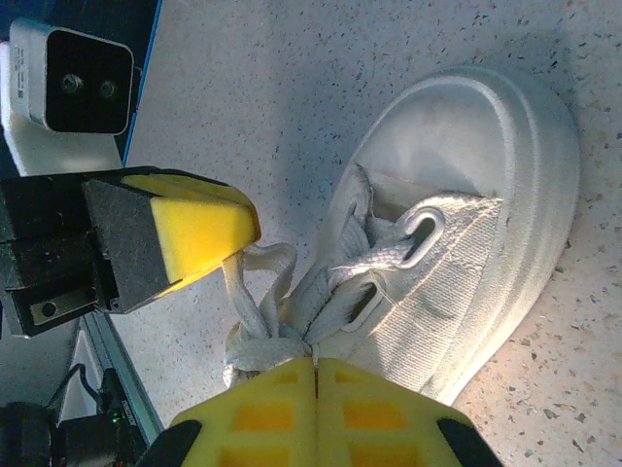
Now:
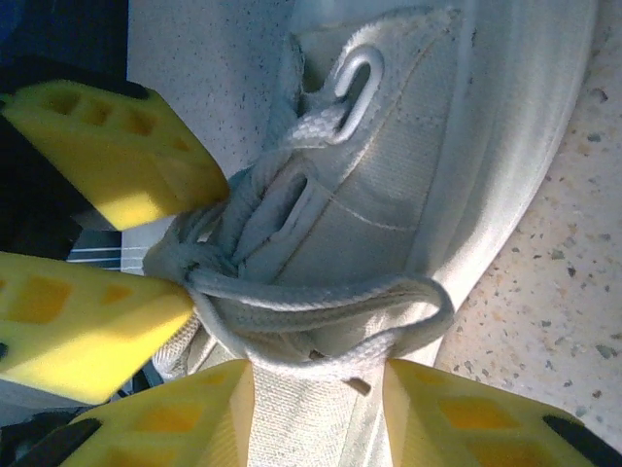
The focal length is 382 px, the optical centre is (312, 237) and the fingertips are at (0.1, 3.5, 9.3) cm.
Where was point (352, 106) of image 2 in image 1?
[418, 245]
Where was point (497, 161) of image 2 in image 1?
[512, 296]
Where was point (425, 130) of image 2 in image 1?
[469, 272]
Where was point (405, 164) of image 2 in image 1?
[453, 293]
